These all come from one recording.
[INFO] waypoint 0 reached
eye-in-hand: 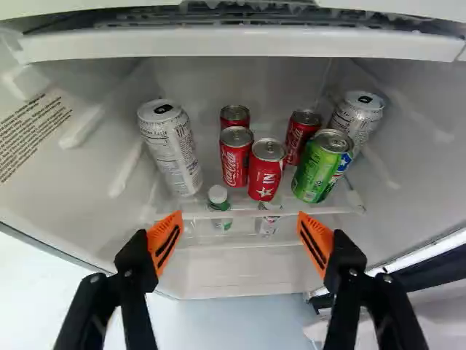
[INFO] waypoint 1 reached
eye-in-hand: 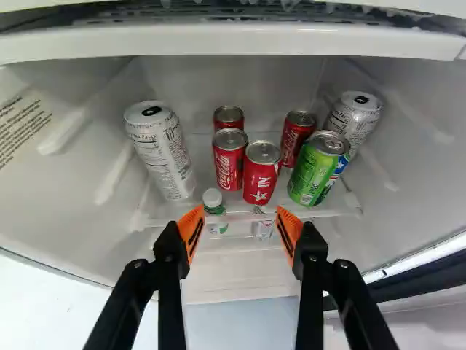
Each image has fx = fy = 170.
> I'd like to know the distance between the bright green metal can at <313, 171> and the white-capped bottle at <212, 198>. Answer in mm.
205 millimetres
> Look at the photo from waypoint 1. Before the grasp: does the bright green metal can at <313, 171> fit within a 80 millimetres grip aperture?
yes
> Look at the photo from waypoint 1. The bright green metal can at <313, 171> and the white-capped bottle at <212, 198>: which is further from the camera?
the white-capped bottle
